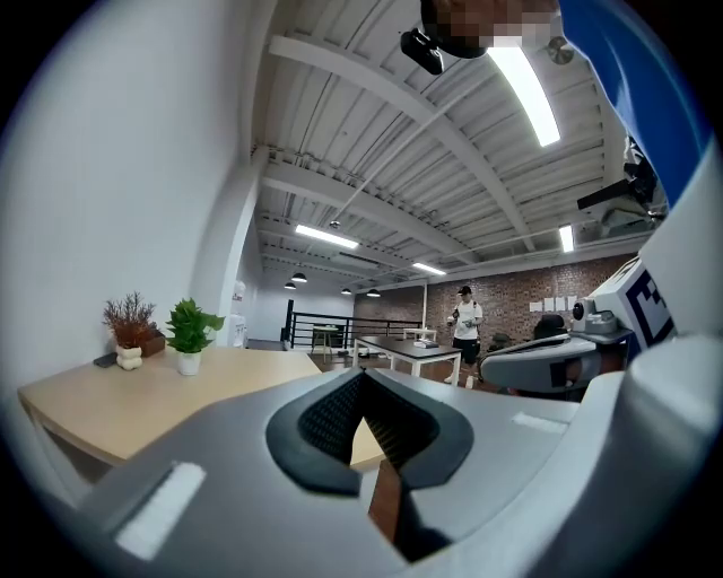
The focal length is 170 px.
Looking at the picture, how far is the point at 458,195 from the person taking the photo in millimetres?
2297

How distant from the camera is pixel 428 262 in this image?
4986 mm

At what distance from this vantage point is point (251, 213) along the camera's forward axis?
1899 mm

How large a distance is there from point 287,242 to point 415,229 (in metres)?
3.566

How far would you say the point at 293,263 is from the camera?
5.499 m

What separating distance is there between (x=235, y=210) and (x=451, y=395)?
2081 millimetres

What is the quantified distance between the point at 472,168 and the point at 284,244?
492.7cm

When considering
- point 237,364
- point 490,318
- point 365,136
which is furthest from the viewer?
point 490,318

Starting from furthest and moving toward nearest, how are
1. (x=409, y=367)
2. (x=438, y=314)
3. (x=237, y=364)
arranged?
(x=438, y=314) → (x=409, y=367) → (x=237, y=364)

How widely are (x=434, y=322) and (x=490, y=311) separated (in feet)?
5.930

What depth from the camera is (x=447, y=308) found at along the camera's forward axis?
4.959 meters

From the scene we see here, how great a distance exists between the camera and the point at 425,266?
413.8 centimetres

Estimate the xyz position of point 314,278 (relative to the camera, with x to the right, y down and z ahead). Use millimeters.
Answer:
(-1522, -223, 5595)

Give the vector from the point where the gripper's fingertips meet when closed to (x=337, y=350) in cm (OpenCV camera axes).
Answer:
(-58.0, 160.9, 399.3)

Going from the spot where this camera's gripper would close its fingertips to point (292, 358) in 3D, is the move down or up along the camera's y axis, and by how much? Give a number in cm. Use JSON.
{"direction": "down", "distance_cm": 41.4}

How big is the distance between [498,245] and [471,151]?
10.337 ft

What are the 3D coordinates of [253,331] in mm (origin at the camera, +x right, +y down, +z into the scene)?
(-3412, 1498, 4845)

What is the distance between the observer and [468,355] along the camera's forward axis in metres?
2.481

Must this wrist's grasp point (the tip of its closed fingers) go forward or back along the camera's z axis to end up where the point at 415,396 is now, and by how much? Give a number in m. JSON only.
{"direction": "back", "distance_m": 0.046}

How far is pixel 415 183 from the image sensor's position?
222.7 cm

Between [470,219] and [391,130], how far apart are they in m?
2.256

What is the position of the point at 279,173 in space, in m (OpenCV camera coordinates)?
(-1.067, -1.489, 1.899)

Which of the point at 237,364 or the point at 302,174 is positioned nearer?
the point at 237,364

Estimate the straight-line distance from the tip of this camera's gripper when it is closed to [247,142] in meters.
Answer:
2.163

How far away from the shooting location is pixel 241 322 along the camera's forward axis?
2.066m

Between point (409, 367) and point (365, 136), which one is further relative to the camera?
point (409, 367)

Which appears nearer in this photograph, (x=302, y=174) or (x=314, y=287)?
(x=302, y=174)
